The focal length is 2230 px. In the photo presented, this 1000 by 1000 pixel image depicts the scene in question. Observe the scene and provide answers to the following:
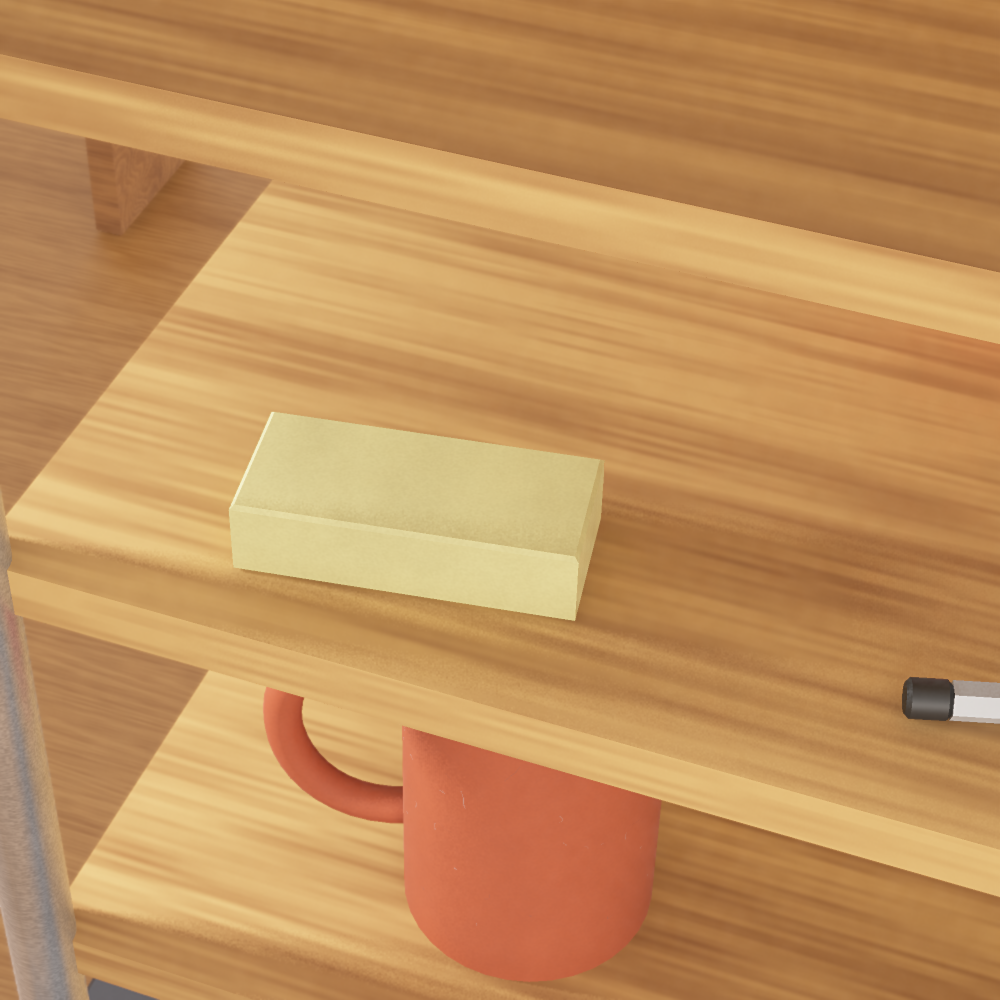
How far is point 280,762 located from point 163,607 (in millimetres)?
105

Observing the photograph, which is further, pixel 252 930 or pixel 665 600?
pixel 252 930

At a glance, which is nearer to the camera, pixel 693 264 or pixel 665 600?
pixel 693 264

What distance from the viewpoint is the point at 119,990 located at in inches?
28.97

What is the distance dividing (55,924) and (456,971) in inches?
4.02

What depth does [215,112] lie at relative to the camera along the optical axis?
1.259 ft

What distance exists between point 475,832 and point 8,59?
225mm

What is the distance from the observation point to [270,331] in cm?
55.0

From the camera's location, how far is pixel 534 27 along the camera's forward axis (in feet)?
1.322

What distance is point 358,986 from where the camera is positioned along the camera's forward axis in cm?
56.4

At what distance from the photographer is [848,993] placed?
1.854ft

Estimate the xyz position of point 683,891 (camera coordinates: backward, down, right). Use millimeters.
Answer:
(-588, 103, 49)

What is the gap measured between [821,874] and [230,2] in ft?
0.981

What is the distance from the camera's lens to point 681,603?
18.94 inches

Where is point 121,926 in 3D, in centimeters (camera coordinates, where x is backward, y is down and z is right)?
(-57.6, 11.0, -9.8)

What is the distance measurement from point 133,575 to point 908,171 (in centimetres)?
20.0

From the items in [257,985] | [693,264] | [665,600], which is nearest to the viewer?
[693,264]

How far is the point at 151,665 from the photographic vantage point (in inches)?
77.94

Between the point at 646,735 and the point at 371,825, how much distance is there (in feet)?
0.554

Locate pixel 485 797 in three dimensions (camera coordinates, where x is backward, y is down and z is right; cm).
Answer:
(-52.2, 7.0, -0.3)

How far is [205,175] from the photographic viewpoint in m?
2.559

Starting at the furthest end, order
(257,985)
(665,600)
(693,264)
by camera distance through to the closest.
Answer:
(257,985)
(665,600)
(693,264)
